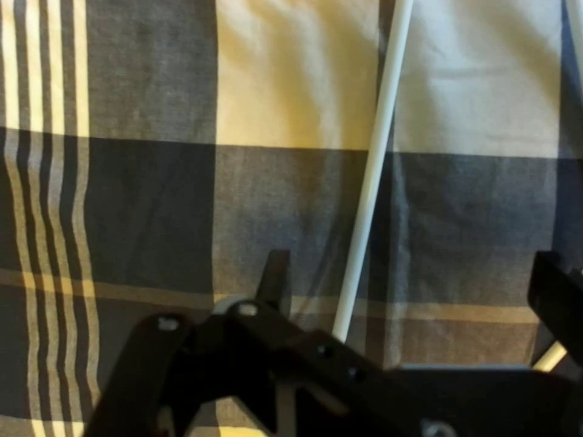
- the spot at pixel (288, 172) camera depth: 20.6 centimeters
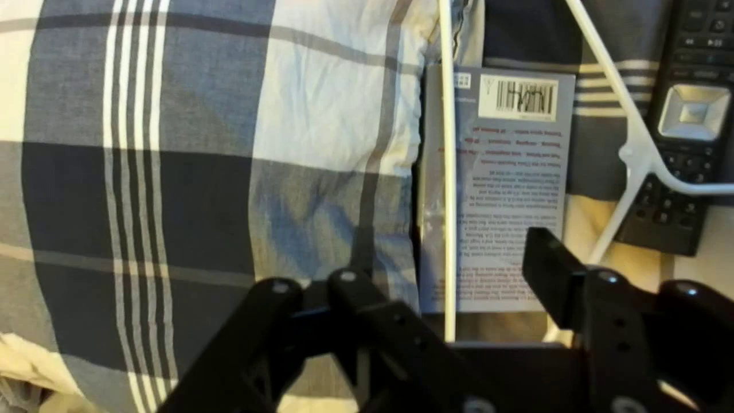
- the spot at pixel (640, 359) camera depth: 8.3 centimeters
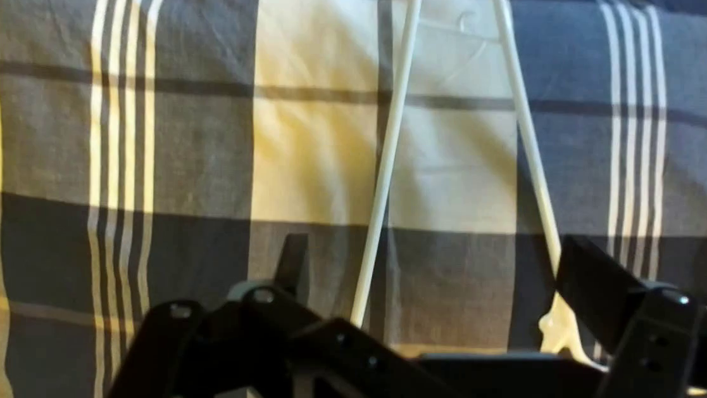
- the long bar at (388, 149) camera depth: 26.4 centimeters
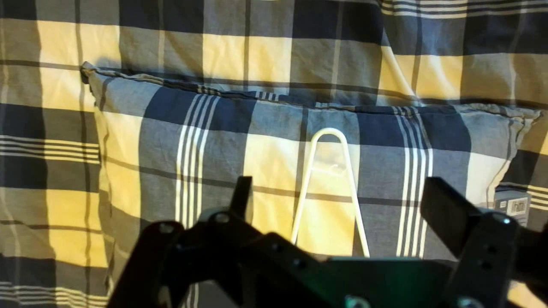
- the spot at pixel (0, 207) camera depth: 63.1 centimeters
